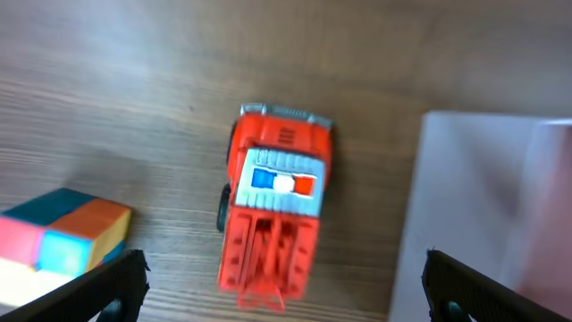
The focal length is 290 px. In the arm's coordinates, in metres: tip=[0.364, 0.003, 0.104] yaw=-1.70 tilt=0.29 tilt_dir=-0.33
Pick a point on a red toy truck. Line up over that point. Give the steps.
Red toy truck: at (279, 156)
Spot straight below the gripper: (278, 214)
Gap right in the picture ≈ 0.000 m
Gap up in the picture ≈ 0.028 m
Picture right, in the arm's axes = (cos(yaw), sin(yaw)) = (cos(-1.70), sin(-1.70)) = (-0.129, -0.992)
Picture up, in the arm's axes = (-sin(yaw), cos(yaw)) = (0.992, -0.129)
Move = gap right × picture right + gap up × picture up = 0.000 × (-0.129, -0.992) + 0.028 × (0.992, -0.129) = (0.028, -0.004) m
Goal = tip + move = (0.364, 0.003) + (0.028, -0.004) = (0.392, -0.001) m
Distance to move = √(0.028² + (-0.004)²) = 0.028 m
Lined up to begin with (within 0.02 m)? 0.028 ≥ 0.02, so no
